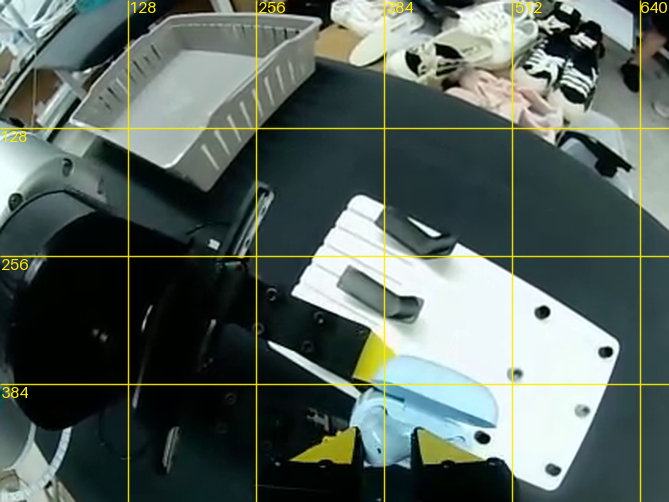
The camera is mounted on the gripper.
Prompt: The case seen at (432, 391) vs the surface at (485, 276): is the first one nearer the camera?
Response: yes

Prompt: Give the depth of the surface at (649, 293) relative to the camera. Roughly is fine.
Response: 24 centimetres

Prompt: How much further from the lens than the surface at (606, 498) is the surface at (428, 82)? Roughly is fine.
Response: 48 centimetres

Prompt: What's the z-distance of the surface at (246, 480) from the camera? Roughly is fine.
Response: 24 centimetres

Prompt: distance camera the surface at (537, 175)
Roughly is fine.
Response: 30 centimetres

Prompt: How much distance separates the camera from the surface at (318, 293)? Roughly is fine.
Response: 28 centimetres

